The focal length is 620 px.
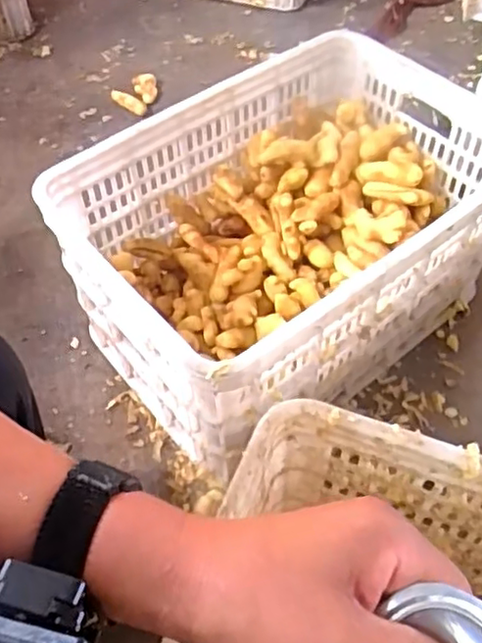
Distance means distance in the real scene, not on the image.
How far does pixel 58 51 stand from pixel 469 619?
57.14 inches

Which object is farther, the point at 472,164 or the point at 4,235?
the point at 4,235

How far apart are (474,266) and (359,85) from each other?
0.31 meters

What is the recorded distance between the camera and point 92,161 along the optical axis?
0.74 metres

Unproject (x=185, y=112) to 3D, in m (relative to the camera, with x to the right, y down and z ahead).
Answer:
(-0.071, -0.270, 0.787)

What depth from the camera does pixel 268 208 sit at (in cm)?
85.7

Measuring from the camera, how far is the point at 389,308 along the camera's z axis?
0.72m

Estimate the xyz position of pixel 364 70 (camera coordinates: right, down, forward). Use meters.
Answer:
(0.178, -0.362, 0.877)

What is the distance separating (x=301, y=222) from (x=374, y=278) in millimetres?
235

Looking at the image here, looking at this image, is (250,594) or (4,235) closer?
(250,594)

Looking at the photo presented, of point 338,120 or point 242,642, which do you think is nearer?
point 242,642

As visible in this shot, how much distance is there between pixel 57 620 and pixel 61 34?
1518 millimetres

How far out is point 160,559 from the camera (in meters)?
0.24

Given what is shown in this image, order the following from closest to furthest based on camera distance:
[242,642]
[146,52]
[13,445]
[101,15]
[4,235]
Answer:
[242,642] < [13,445] < [4,235] < [146,52] < [101,15]

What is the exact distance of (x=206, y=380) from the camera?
22.21 inches

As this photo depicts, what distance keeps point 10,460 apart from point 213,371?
11.70 inches

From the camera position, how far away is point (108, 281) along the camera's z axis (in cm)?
68.2

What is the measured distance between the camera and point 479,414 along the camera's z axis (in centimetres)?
86.8

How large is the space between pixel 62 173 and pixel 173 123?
16.0cm

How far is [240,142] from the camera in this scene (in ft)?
2.94

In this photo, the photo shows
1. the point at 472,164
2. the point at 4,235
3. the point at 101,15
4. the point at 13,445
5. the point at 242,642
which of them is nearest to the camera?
the point at 242,642

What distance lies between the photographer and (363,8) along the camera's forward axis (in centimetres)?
143.7

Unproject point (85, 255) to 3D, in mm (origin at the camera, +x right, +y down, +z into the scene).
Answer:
(-177, -76, 706)
